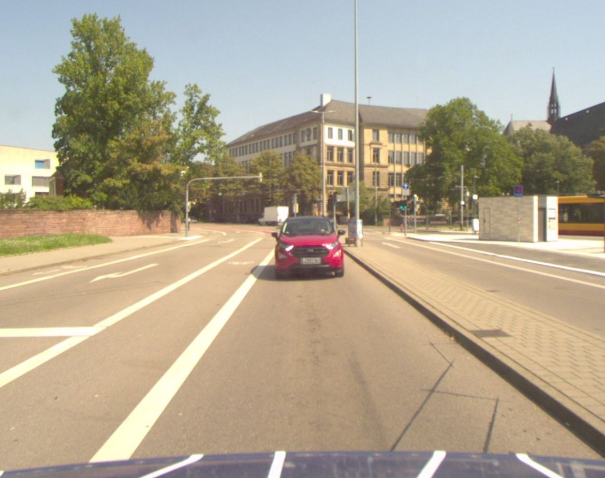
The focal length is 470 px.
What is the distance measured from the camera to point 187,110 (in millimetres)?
48132

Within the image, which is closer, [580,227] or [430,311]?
[430,311]

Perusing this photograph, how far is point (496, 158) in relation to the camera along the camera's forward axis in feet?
245

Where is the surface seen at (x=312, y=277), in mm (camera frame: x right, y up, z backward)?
(226, -1082, -13584)

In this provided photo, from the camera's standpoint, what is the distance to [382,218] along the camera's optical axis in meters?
79.0

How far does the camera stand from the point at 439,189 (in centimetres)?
7706

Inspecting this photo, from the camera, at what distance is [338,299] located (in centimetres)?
987

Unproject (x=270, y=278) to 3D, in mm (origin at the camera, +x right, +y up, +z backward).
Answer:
(-948, -1076, -13234)

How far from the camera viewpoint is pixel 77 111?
48709 mm

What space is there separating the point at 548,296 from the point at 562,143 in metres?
77.2

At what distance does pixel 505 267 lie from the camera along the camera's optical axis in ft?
54.2

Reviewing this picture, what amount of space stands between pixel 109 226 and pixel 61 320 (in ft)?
108

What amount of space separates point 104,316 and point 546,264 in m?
15.6

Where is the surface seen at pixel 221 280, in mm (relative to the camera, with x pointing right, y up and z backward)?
(-2290, -1126, -12932)

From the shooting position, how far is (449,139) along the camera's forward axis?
7548cm

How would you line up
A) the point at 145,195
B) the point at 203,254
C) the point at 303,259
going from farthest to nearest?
the point at 145,195
the point at 203,254
the point at 303,259

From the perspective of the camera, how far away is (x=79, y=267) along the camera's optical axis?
57.9 feet

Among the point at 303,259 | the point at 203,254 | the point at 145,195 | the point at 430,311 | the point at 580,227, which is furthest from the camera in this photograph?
the point at 145,195

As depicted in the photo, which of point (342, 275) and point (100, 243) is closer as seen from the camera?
point (342, 275)

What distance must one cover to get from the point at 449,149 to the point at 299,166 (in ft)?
79.2

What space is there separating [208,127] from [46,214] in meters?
19.6

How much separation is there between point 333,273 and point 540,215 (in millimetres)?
21568

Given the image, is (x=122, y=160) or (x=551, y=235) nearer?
(x=551, y=235)
